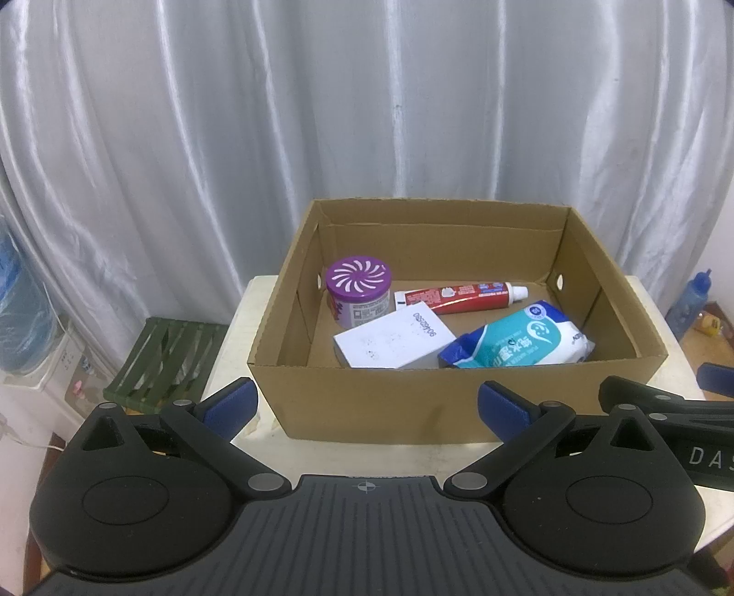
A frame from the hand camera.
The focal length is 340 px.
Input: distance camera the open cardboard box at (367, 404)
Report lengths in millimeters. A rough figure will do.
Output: ~216 millimetres.
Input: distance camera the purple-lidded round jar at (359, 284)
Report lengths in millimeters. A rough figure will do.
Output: ~319 millimetres.
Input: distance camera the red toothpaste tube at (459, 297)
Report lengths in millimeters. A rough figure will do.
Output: ~344 millimetres.
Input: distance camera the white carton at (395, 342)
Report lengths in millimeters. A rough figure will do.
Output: ~286 millimetres.
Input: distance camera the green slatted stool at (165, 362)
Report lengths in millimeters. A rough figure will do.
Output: ~638 millimetres.
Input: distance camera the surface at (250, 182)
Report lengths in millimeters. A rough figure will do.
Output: ~484 millimetres.
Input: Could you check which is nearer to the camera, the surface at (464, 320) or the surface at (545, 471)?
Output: The surface at (545, 471).
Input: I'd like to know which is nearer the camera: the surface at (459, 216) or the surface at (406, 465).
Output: The surface at (406, 465).
